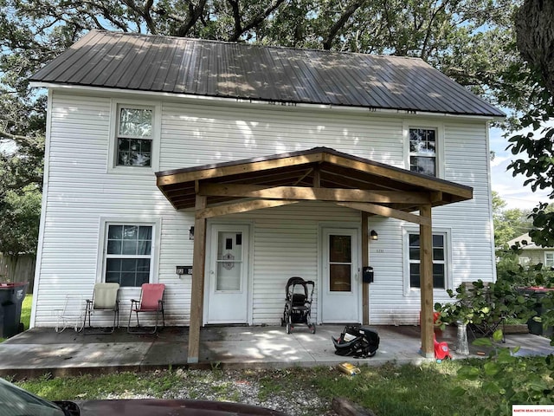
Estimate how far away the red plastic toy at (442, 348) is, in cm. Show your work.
Edge pixels: (436, 337), (436, 359)
True span ≈ 34.6 cm
Span in pixels = 359 - 337 = 22 px
Focal length ≈ 340 px
Depth = focal length * true span / span in pixels = 340 * 34.6 / 22 = 534.7 cm
